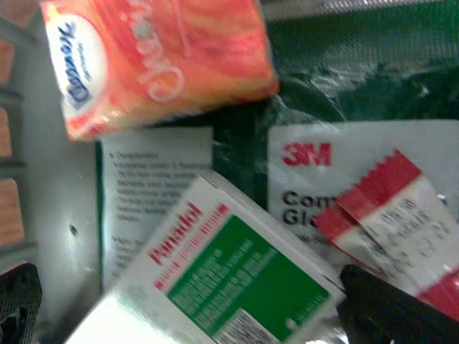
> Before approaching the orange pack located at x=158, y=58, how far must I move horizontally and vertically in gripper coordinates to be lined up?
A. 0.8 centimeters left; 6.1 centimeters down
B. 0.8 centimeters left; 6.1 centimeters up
B. 0.8 centimeters left; 6.1 centimeters up
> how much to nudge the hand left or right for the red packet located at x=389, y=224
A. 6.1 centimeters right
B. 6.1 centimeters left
A. 6.1 centimeters right
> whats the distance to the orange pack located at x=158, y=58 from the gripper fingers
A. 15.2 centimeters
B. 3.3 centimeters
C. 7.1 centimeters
C. 7.1 centimeters
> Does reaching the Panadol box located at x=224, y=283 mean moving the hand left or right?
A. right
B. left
A. right
